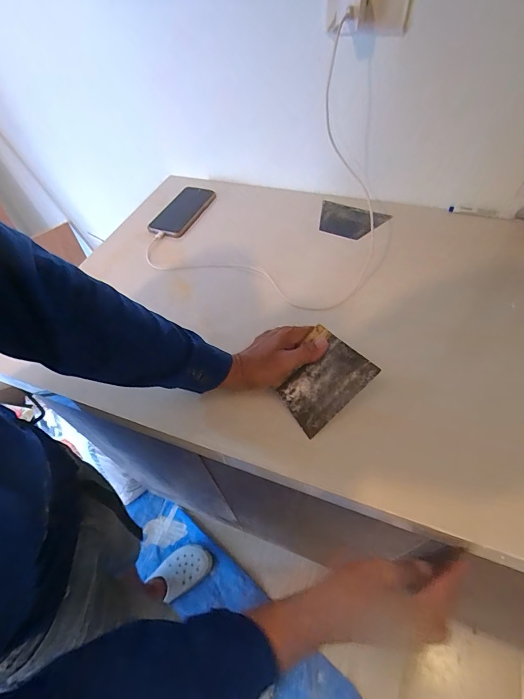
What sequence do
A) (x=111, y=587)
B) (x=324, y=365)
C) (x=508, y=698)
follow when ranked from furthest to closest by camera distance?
(x=508, y=698)
(x=111, y=587)
(x=324, y=365)

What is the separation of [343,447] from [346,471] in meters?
0.028

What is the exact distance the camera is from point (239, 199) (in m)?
0.785

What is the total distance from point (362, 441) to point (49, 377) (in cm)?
41.3

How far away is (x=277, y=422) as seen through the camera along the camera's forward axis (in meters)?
0.450

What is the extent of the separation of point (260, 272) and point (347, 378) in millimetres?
270

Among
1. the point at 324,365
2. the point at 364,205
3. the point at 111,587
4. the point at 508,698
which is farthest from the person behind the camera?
the point at 508,698

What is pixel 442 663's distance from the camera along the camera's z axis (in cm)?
93.4

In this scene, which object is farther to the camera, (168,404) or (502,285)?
(502,285)

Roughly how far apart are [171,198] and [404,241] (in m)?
0.508

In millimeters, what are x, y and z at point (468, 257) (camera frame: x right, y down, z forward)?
(337, -150, 577)

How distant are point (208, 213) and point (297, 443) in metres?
0.545

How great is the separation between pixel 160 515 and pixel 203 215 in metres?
1.015

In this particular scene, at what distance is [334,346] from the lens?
0.457 m

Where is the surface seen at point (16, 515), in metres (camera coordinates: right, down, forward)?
(-0.209, 0.142, 0.298)

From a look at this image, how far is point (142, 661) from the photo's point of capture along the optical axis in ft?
0.984

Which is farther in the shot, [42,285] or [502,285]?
[502,285]

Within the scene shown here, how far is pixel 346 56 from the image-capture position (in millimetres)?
604

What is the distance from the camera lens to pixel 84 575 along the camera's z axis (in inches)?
19.25

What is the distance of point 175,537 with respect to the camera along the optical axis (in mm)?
1139

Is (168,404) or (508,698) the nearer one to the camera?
(168,404)

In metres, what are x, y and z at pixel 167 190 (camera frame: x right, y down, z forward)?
(-0.214, -0.362, 0.804)

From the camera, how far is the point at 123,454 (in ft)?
2.629
